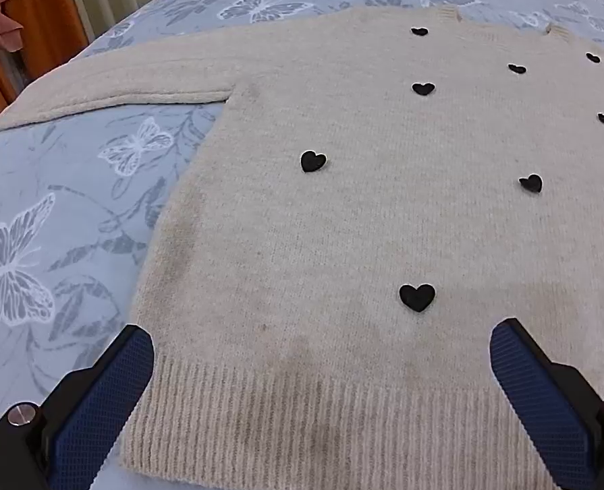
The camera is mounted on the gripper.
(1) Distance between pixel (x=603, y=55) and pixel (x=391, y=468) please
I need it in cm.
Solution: approx 54.7 cm
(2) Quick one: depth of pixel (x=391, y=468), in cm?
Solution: That's 17.8 cm.
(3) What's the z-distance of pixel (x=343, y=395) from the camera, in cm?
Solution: I'd estimate 20.5 cm.
